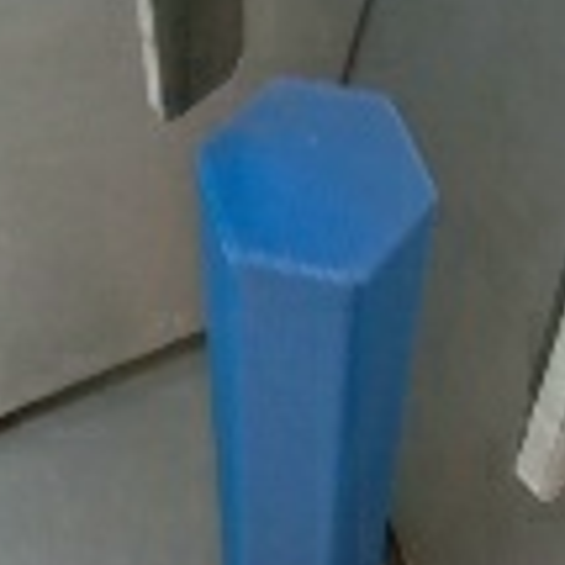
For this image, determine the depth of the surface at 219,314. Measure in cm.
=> 17.8
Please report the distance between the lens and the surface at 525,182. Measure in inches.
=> 11.2
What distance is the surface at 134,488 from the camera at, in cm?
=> 30.7
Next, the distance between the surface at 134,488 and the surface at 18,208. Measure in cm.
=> 9.0
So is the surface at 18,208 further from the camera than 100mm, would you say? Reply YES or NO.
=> YES
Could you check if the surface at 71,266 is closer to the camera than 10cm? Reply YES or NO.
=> NO
